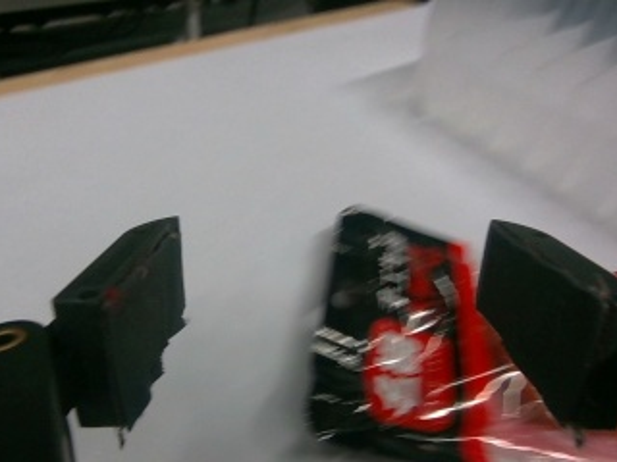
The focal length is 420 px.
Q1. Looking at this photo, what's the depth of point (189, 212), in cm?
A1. 22 centimetres

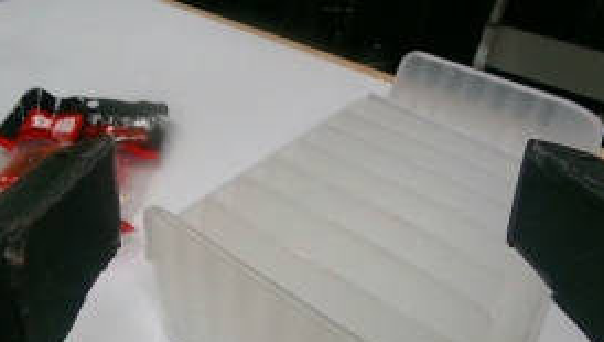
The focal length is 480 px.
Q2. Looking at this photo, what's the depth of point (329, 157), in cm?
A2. 27 centimetres

